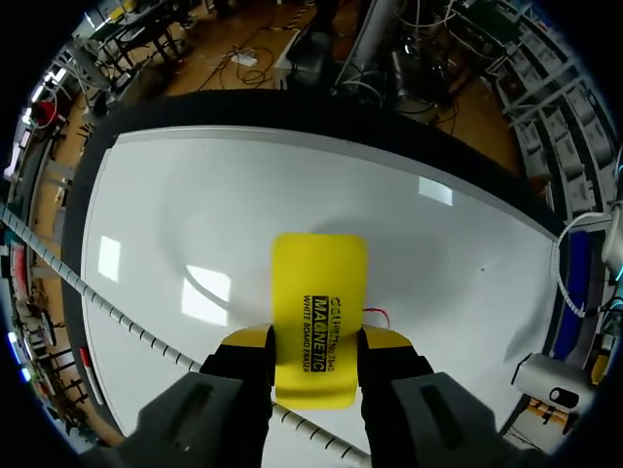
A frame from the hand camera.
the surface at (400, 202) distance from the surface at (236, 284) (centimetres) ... 16.2
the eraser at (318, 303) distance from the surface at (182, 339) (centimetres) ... 15.6
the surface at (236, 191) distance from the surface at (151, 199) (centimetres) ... 10.0
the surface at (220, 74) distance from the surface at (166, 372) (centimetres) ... 166.8
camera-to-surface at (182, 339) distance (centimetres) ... 14.8
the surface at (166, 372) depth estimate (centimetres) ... 14.1
